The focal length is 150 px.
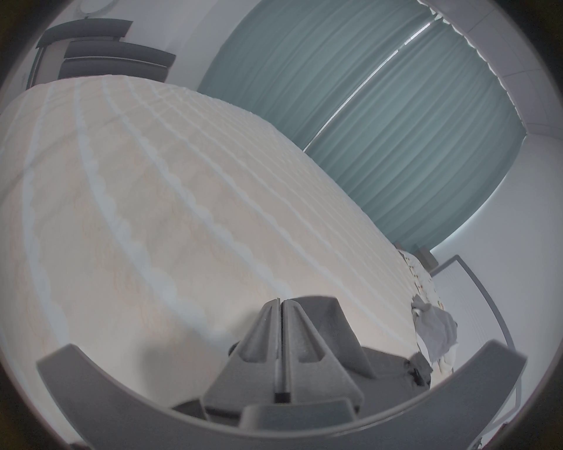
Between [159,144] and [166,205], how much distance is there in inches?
4.58

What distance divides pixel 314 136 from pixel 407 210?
1140mm

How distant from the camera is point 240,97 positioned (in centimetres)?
132.1

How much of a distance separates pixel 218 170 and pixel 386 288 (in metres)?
0.492

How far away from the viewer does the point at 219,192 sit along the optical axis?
0.185 metres

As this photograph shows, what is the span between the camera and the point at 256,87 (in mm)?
1224

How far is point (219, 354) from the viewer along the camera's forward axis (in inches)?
3.10

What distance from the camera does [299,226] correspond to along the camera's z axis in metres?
0.258

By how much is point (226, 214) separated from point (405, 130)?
5.281 feet

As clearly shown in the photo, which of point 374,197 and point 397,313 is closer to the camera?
point 397,313

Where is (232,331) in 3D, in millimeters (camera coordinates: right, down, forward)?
(-36, 78, 95)

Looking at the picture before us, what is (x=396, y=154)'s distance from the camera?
1.070 metres

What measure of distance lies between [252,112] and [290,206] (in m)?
1.603

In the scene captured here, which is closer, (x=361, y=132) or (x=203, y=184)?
(x=203, y=184)

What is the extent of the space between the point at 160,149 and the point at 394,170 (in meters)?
1.581

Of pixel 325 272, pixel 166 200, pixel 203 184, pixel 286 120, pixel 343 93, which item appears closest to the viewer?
pixel 166 200

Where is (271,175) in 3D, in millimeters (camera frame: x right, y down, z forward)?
(-20, -110, 329)

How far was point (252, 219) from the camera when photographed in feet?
0.635

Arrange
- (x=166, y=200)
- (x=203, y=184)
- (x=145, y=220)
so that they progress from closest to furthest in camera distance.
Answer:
1. (x=145, y=220)
2. (x=166, y=200)
3. (x=203, y=184)

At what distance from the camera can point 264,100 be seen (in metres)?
1.263

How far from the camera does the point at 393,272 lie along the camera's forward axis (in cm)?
53.0

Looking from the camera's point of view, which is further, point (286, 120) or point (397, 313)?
point (286, 120)

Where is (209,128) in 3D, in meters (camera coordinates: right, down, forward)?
(-0.165, -0.224, 0.297)
